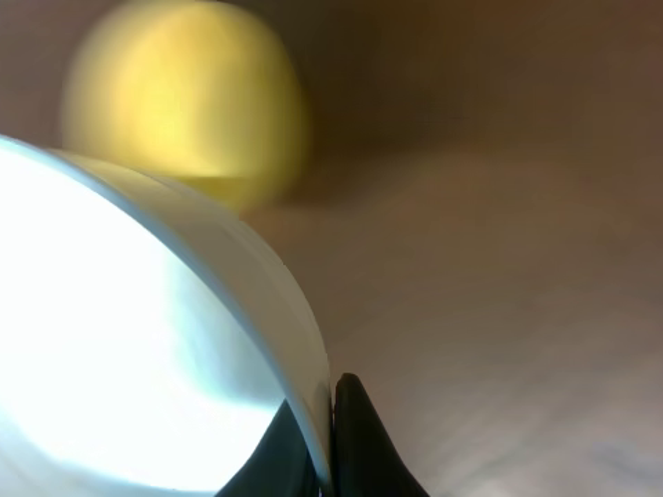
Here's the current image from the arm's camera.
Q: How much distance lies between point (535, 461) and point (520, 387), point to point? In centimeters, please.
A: Roughly 3.6 centimeters in a straight line.
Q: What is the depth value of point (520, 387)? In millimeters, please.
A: Close to 220 millimeters.
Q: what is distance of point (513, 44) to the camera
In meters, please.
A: Roughly 0.218 meters.
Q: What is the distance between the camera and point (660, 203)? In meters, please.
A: I'd say 0.197 meters.
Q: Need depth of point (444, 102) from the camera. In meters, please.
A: The depth is 0.231 meters.
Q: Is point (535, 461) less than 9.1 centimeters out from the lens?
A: no
